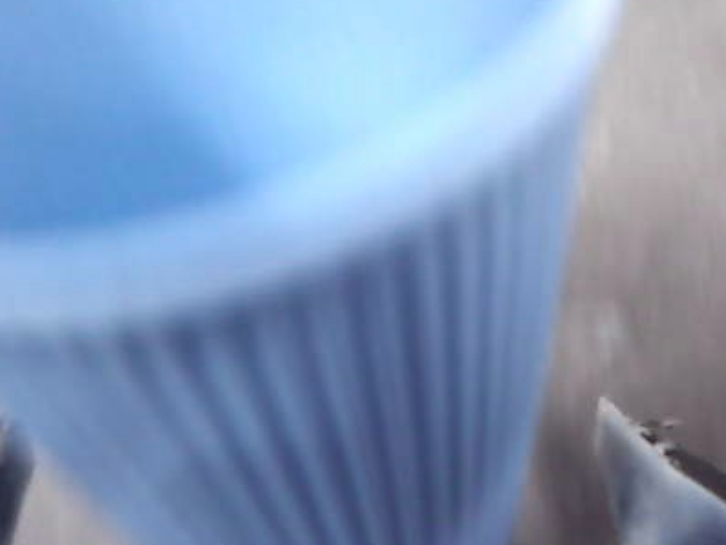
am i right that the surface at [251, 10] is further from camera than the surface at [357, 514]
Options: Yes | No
Yes
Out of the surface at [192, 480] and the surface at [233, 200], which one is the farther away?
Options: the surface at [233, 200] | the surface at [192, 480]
the surface at [233, 200]
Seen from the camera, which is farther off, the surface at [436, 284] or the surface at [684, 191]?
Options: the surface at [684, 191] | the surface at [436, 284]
the surface at [684, 191]
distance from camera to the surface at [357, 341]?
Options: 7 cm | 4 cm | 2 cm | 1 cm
7 cm
